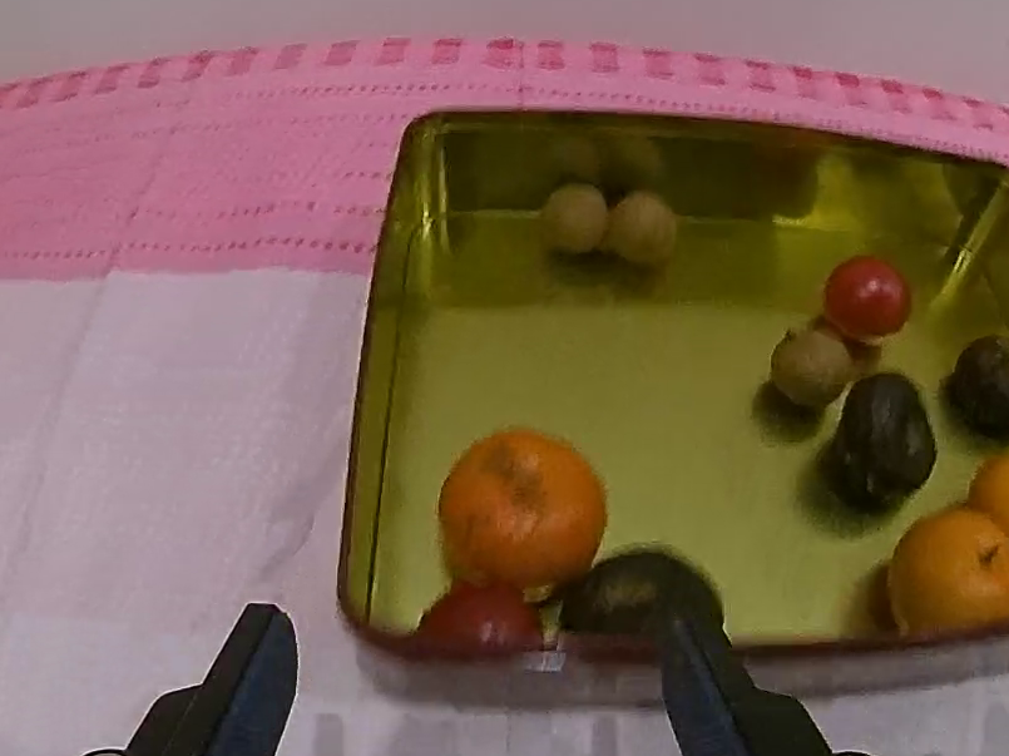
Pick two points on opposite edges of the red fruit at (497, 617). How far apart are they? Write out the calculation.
Real span ~ 2.7 cm
Endpoints: (423, 617), (538, 617)
Span in pixels = 538 - 423 = 115 px
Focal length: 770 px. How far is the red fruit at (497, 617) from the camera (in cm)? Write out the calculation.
Depth = focal length * real span / span in pixels = 770 * 2.7 / 115 = 18.1 cm
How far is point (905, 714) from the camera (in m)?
0.177
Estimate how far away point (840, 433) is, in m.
0.207
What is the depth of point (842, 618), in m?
0.194
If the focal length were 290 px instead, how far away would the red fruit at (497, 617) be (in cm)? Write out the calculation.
Depth = focal length * real span / span in pixels = 290 * 2.7 / 115 = 6.8 cm
